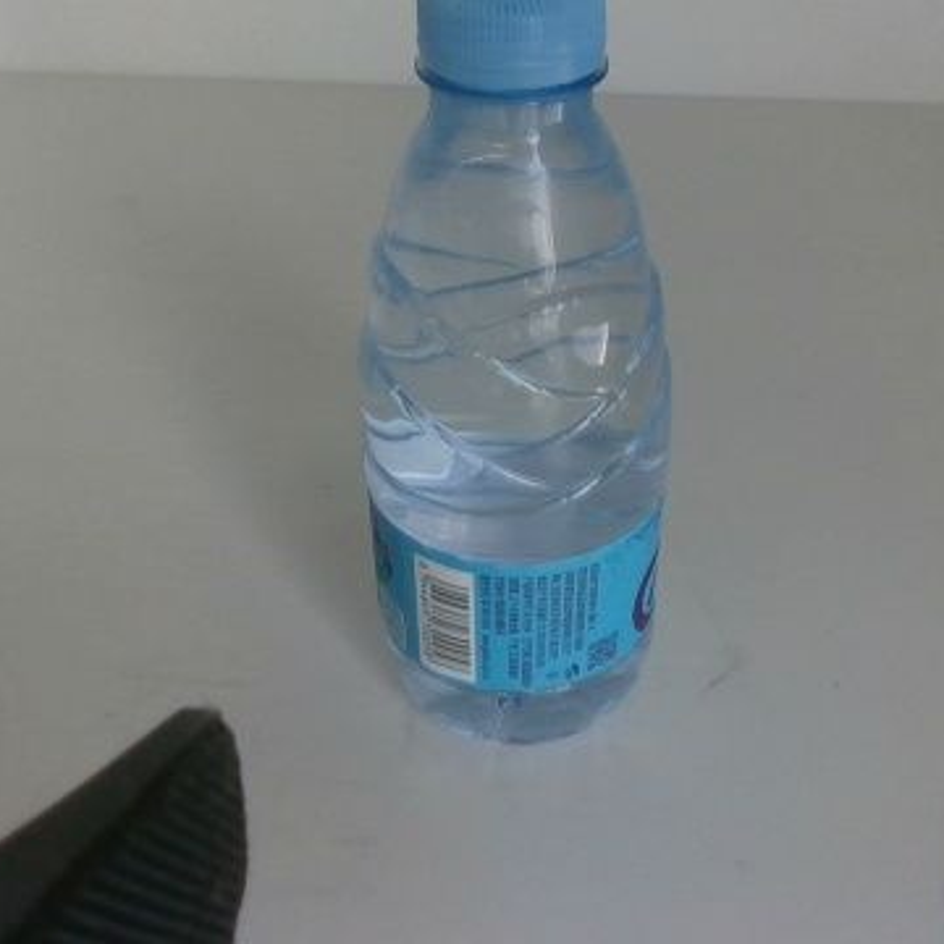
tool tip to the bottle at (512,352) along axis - 0.110 m
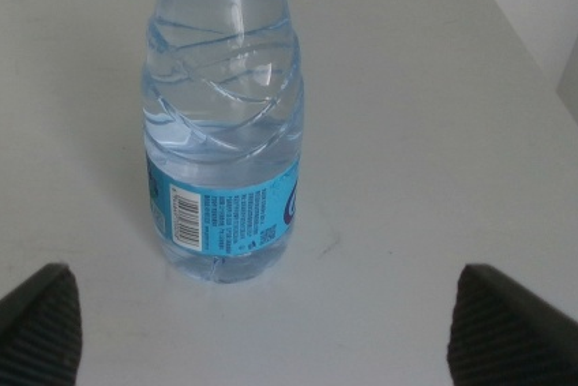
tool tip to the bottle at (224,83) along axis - 0.109 m
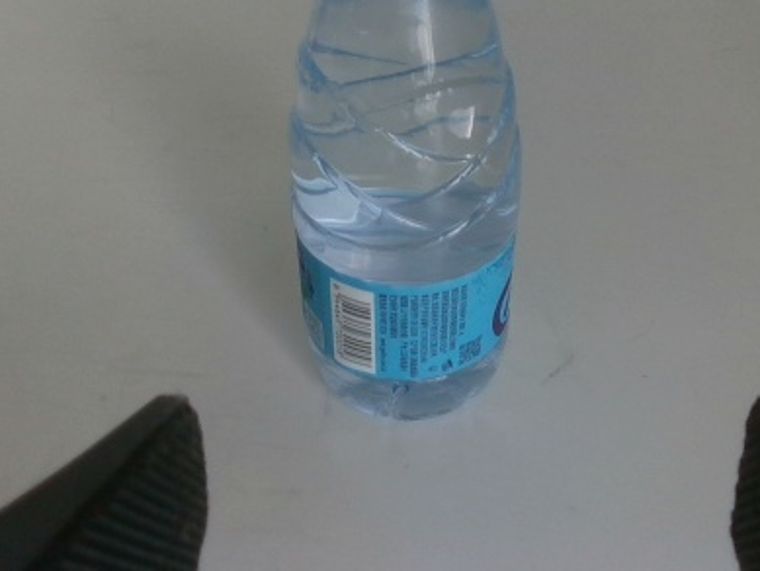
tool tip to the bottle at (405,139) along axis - 0.111 m
